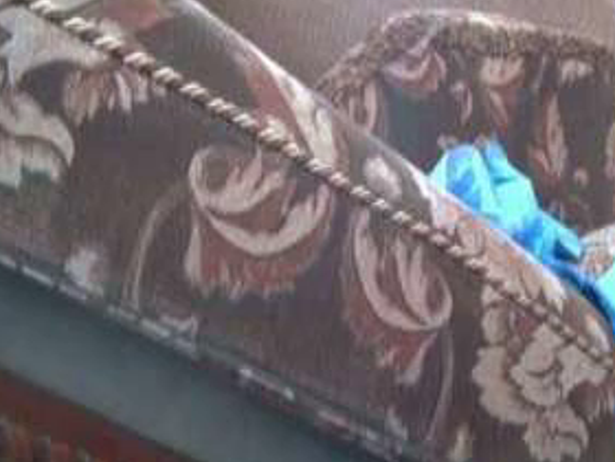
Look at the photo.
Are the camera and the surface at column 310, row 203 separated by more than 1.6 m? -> No.
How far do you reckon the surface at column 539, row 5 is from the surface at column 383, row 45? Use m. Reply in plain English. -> Between the surface at column 539, row 5 and the surface at column 383, row 45, the distance is 0.62 m.
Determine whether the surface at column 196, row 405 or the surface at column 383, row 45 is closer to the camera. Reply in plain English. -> The nearer to the camera, of the surface at column 196, row 405 and the surface at column 383, row 45, is the surface at column 196, row 405.
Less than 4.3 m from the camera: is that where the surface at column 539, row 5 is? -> Yes.
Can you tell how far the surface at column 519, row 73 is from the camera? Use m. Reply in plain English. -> As far as I can tell, the surface at column 519, row 73 is 1.49 m from the camera.
